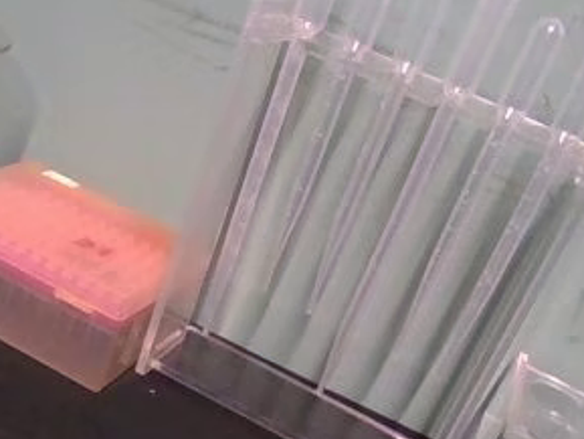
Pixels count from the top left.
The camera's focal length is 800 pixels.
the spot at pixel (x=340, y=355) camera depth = 43cm.
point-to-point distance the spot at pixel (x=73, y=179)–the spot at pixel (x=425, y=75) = 21cm.
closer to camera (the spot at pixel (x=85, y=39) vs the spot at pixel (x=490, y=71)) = The spot at pixel (x=490, y=71).
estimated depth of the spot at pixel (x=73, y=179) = 46cm.
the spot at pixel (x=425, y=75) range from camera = 36cm.
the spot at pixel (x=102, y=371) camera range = 37cm.
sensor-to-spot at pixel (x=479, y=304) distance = 39cm.
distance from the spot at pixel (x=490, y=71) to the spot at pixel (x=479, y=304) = 11cm.
